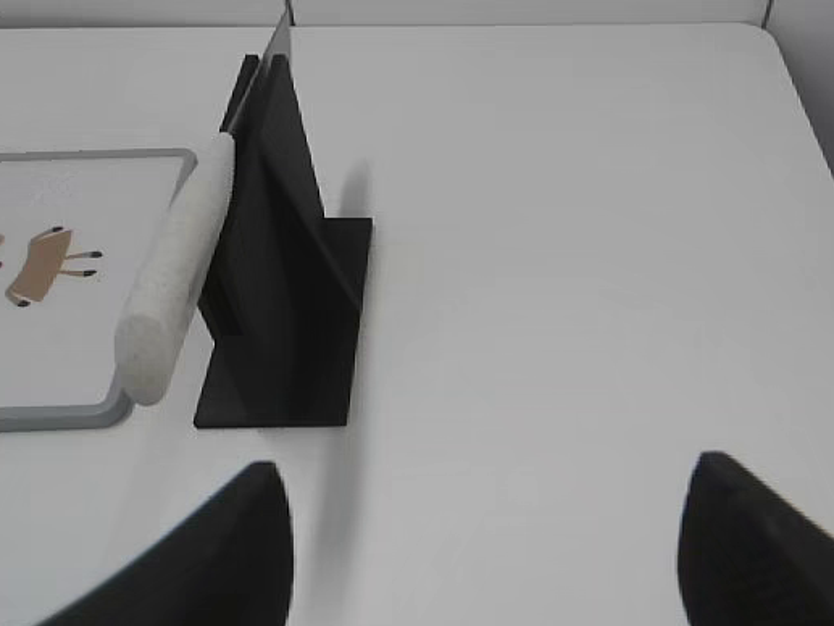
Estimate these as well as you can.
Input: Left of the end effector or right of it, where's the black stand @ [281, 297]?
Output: left
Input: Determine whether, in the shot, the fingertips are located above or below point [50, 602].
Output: above
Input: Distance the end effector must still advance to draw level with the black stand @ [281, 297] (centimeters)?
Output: 27.6
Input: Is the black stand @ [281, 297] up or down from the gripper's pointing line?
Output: down
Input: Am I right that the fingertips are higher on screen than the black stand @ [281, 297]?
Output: no
